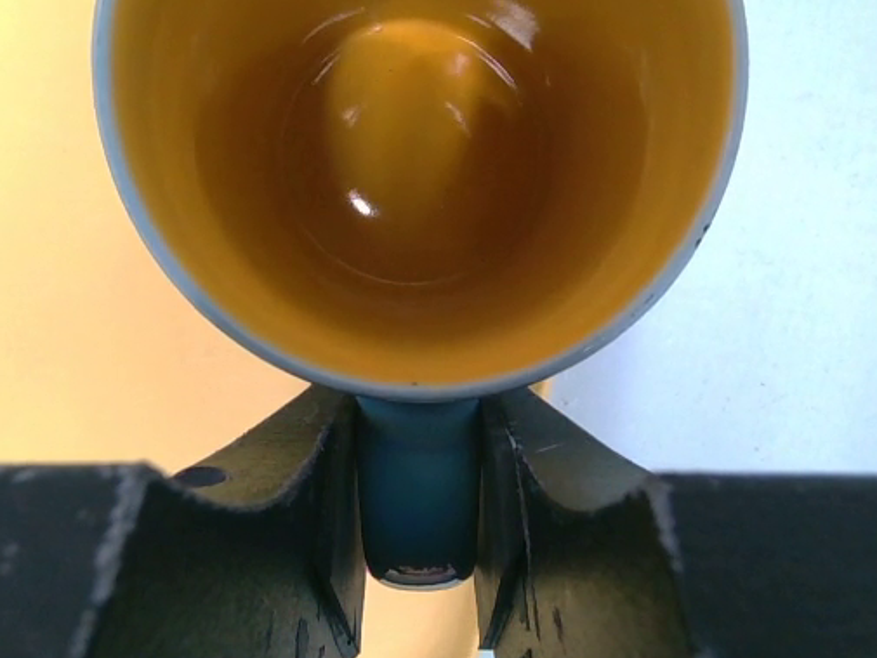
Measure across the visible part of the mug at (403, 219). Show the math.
Real size ~ 7.5 cm
Endpoints: (132, 219), (709, 219)
Size in pixels = 709 - 132 = 577 px
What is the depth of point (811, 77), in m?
0.20
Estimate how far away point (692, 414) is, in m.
0.21
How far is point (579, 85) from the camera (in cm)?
12.5
